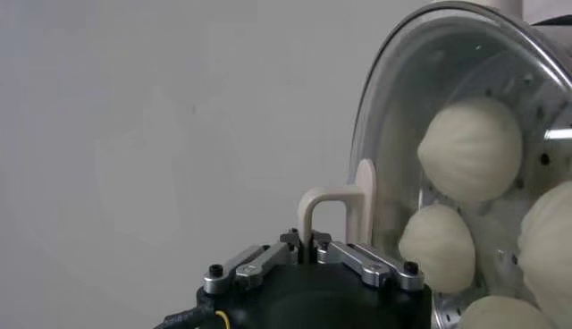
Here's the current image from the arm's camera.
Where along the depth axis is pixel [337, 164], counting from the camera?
Estimated at 50.2 cm.
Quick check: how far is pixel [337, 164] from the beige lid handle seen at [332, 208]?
That's roughly 7.7 cm.
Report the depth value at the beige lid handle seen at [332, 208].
That's 51.1 cm.
